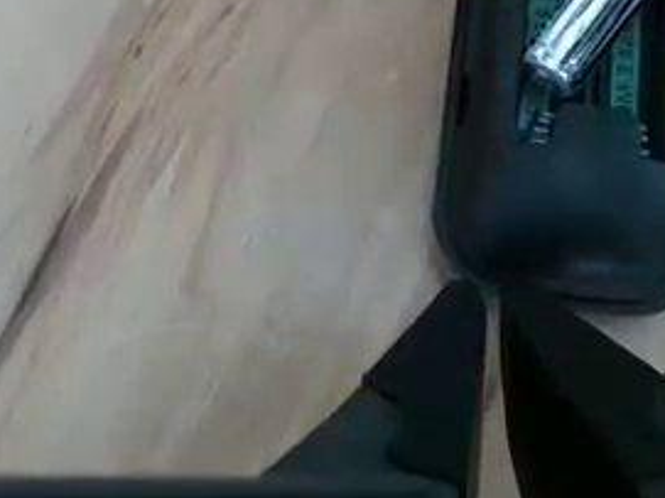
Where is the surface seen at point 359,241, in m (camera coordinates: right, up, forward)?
(0.004, 0.001, 0.124)

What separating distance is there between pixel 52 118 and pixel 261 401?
5.6 cm

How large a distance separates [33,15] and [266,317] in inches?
2.52

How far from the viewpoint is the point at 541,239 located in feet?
0.348

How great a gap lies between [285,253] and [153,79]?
1.43 inches

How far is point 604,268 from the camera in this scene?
10.6cm

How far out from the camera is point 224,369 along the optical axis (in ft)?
0.396

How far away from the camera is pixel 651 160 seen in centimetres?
10.8

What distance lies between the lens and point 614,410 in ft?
0.222

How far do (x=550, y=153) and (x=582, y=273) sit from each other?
0.017 meters

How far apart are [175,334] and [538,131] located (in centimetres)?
6.1

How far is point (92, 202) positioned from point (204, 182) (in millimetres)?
17

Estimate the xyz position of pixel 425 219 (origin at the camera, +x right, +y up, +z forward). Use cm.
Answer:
(1.5, 0.5, 12.4)

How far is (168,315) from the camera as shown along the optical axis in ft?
0.403

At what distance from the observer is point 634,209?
0.106m

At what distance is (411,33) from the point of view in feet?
0.432

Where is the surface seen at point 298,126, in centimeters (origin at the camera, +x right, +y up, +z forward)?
(-0.5, 2.0, 12.9)

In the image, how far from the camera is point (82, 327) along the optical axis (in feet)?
0.403
